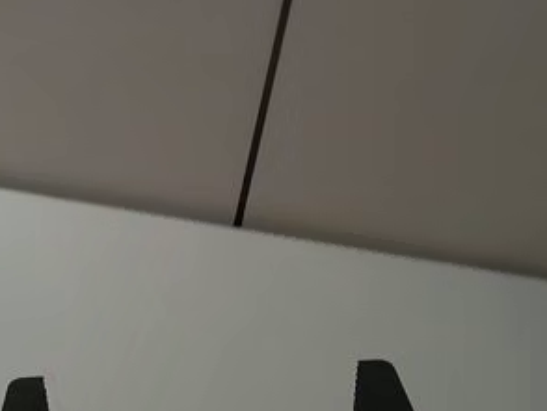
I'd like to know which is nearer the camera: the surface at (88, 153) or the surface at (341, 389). The surface at (341, 389)
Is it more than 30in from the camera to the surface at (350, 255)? No
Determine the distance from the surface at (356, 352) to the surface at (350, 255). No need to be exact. Around 3in
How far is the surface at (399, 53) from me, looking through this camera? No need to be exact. Around 16in
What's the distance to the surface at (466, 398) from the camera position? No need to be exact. Around 15in
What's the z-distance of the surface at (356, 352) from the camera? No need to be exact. Around 15in
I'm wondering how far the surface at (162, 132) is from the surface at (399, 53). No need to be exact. Around 5in
